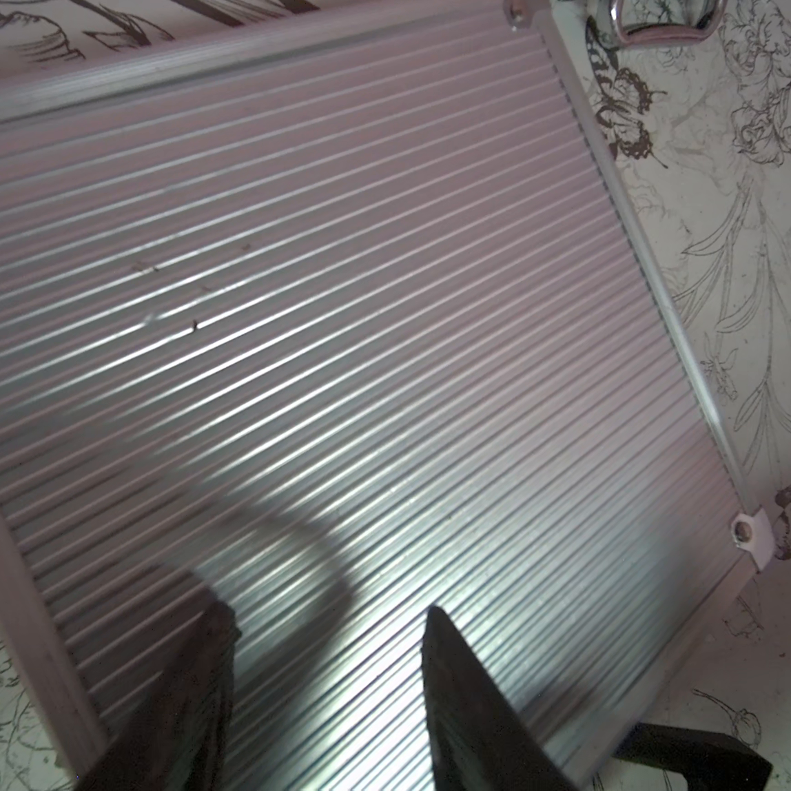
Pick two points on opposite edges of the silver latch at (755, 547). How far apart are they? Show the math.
Actual span: about 1.9 cm
Endpoints: (746, 514), (762, 570)
Span in pixels = sqrt((762 - 746)^2 + (570 - 514)^2) = 58 px
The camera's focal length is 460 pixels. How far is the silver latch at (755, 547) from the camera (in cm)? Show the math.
Distance = focal length * actual span / span in pixels = 460 * 1.9 / 58 = 15.1 cm
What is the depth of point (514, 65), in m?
0.144
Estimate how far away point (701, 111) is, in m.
0.281
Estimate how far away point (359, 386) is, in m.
0.113
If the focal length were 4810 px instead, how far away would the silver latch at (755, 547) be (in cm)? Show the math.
Distance = focal length * actual span / span in pixels = 4810 * 1.9 / 58 = 157.6 cm
